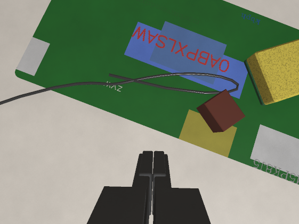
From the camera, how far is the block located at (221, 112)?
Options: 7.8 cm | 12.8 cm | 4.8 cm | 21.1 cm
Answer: 21.1 cm
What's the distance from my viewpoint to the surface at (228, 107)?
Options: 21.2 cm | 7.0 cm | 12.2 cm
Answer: 21.2 cm
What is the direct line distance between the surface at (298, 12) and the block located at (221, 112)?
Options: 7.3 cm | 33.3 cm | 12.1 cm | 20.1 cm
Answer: 20.1 cm
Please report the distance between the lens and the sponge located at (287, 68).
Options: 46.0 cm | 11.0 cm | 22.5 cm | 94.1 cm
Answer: 22.5 cm
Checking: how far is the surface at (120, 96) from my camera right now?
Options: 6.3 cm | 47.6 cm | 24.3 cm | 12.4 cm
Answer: 24.3 cm
